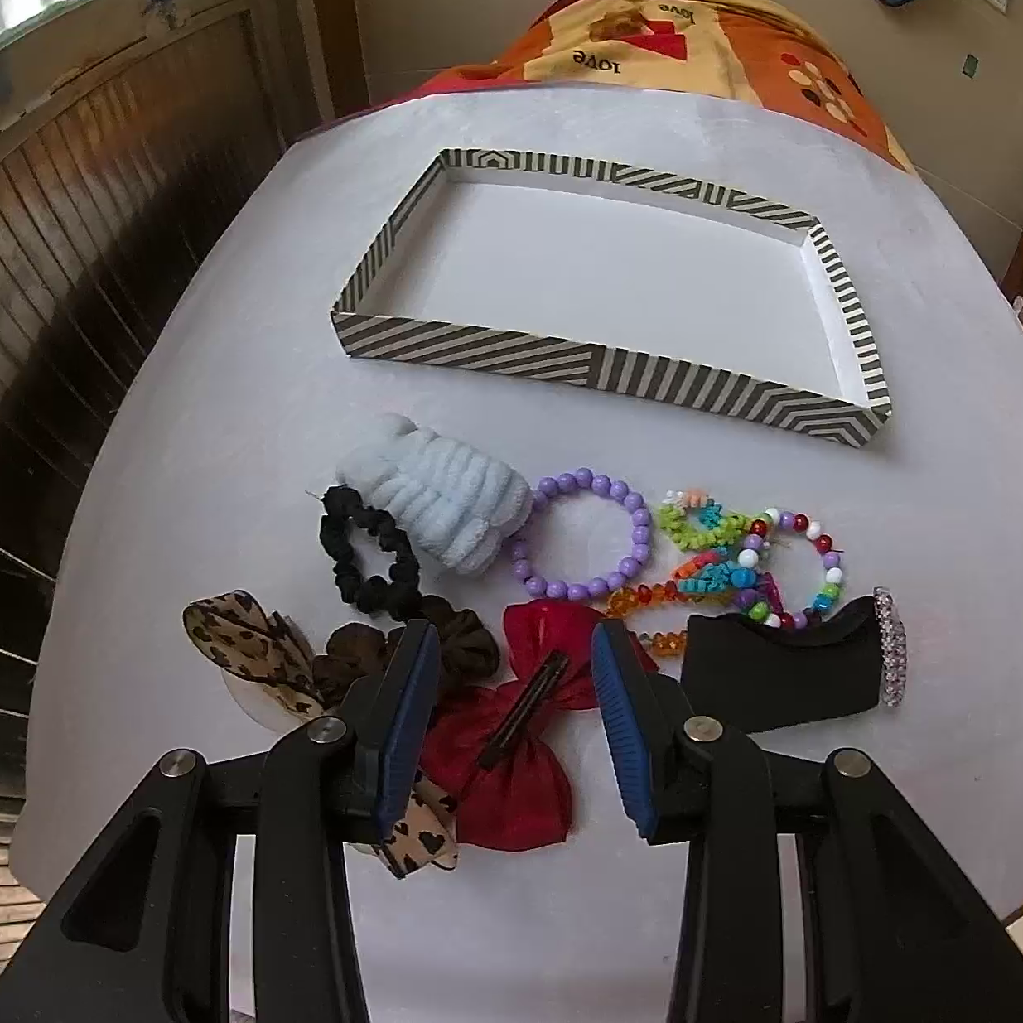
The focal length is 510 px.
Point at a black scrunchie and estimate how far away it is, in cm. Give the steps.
Pixel: (372, 595)
Edges: (345, 486), (392, 617)
Size in the image = √((392 − 345)² + (617 − 486)²) = 139 px
Actual size ≈ 5.8 cm
Depth = focal length × actual size ÷ size in the image = 510 × 5.8 ÷ 139 = 21.3 cm
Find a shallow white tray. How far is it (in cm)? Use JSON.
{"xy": [648, 284], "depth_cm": 31.9}
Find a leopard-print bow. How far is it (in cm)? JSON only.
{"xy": [261, 647], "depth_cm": 17.8}
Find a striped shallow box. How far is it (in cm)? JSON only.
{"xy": [528, 355], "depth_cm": 26.0}
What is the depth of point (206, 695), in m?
0.20
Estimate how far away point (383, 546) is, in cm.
19.3
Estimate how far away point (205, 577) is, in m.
0.22
